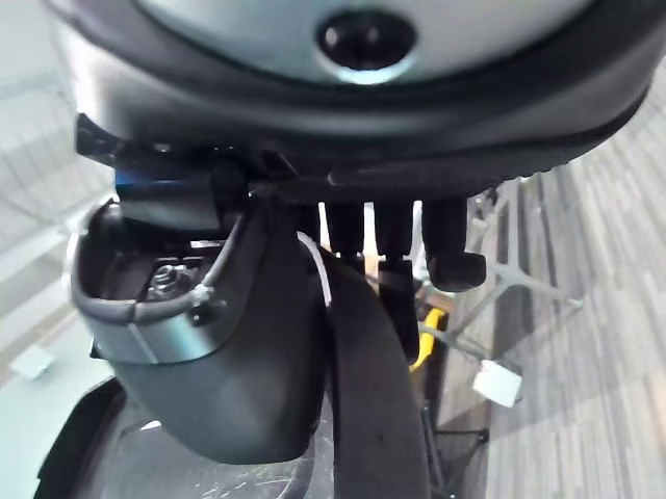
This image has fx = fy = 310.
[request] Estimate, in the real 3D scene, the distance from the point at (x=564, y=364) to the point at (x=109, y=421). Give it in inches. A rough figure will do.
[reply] About 52 in, straight-line.
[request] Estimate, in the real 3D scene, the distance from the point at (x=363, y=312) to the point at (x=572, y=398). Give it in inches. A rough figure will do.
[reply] About 49 in, straight-line.
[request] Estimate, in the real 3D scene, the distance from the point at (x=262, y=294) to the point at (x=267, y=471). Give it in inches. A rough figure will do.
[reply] About 2 in, straight-line.
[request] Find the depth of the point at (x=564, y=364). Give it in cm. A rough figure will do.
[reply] Roughly 108 cm from the viewpoint.
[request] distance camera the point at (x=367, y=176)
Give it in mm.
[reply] Somewhere near 62 mm.
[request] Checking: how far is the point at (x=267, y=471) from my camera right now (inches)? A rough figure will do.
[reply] About 3 in.
